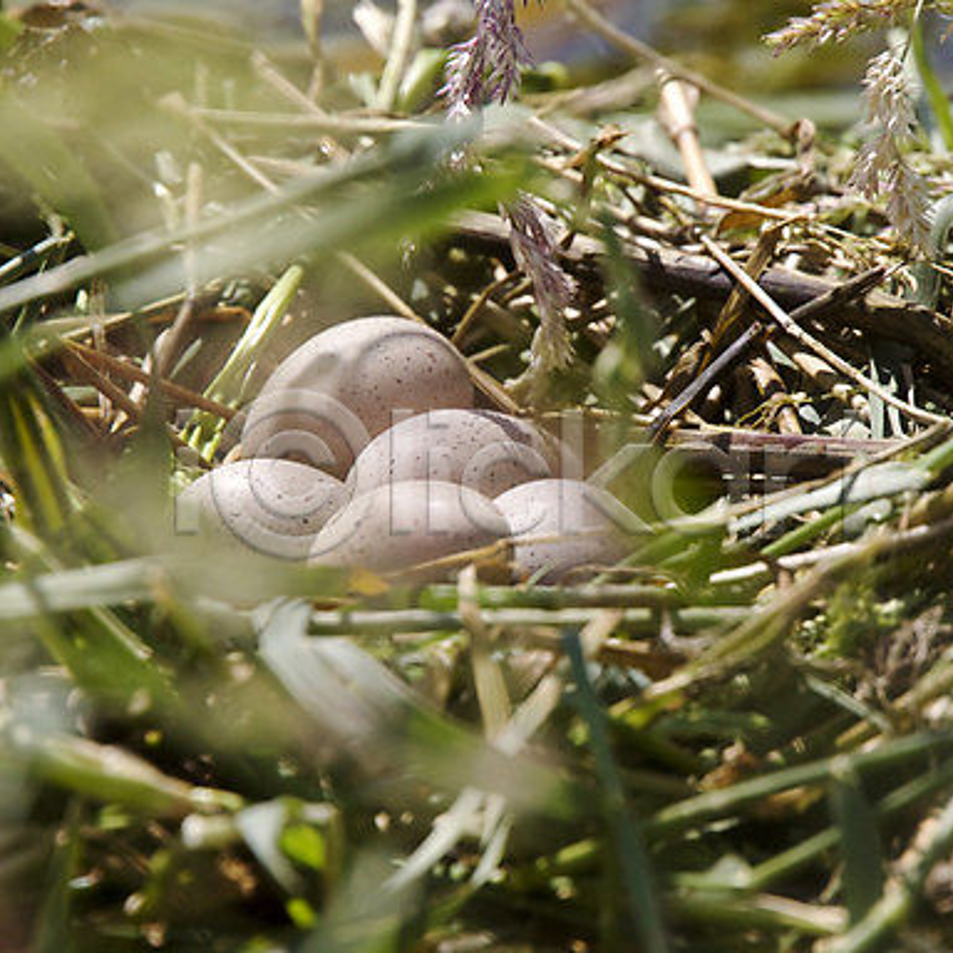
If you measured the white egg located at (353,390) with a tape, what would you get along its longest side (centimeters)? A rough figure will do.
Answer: Somewhere around 5 centimeters.
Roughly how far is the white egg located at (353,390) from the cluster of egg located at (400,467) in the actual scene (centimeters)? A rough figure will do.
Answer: Somewhere around 3 centimeters.
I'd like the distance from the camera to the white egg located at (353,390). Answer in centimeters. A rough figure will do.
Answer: About 30 centimeters from the camera.
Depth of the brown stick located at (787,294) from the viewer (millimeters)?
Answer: Roughly 302 millimeters.
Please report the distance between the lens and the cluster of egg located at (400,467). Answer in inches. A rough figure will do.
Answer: The cluster of egg located at (400,467) sits about 11 inches away.
